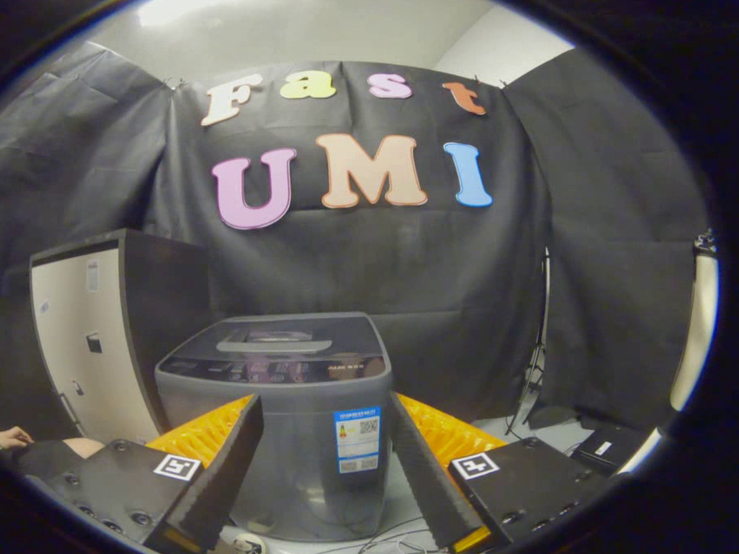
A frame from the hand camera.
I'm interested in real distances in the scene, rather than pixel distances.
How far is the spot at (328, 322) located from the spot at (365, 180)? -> About 19.4 inches.
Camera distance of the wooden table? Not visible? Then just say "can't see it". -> can't see it
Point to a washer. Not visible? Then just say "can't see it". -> (294, 430)
